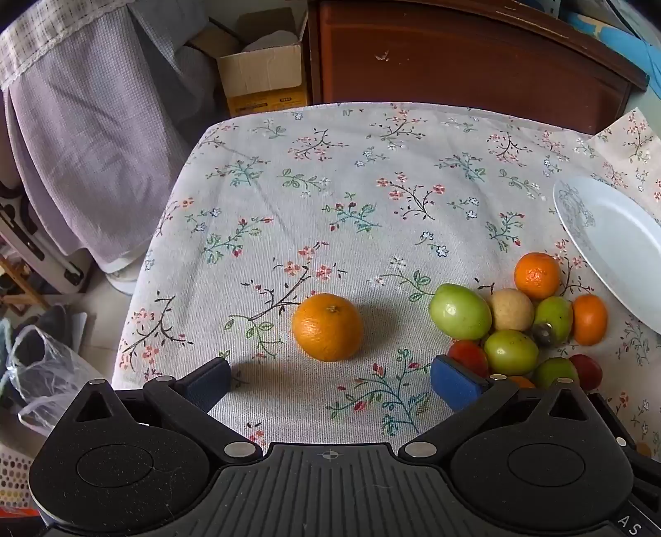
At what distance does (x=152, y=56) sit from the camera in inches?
10.59

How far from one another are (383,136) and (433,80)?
0.103 metres

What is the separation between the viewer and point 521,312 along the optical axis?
14.6 centimetres

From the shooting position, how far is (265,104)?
422 mm

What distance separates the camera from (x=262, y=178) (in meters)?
0.245

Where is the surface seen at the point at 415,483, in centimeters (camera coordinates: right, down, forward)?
(1.6, 3.9, 5.0)

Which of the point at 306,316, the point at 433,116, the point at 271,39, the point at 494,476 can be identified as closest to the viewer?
the point at 494,476

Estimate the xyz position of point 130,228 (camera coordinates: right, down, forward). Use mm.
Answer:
(-331, -94, 424)

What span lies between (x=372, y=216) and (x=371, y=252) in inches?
1.34

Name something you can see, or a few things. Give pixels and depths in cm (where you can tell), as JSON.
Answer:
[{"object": "round orange tangerine", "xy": [328, 327], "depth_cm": 14.0}, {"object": "brown wooden cabinet", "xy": [467, 62], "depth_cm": 24.8}, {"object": "pale floral tablecloth", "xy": [372, 174], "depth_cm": 24.5}, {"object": "white round plate", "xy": [611, 247]}]

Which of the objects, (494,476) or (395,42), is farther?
(395,42)

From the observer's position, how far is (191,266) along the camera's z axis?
192 mm

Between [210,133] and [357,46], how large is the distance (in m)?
0.183

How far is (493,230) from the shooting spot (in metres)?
0.205

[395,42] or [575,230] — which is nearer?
[575,230]

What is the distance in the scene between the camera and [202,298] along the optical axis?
17.9 cm

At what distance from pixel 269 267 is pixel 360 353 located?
3.13 inches

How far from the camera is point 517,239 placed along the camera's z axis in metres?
0.202
